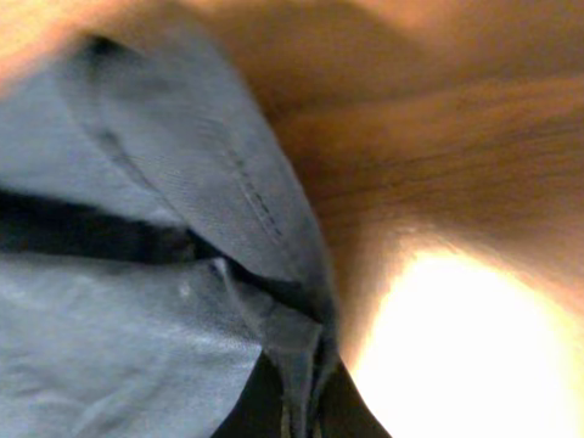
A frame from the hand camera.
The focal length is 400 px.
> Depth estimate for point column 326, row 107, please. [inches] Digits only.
4.8
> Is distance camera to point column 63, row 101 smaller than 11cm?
nope
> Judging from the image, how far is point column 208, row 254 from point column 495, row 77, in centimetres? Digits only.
11.3
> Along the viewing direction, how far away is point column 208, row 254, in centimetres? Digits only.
15.5
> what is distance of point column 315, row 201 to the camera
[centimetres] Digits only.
13.2
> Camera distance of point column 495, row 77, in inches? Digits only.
4.0
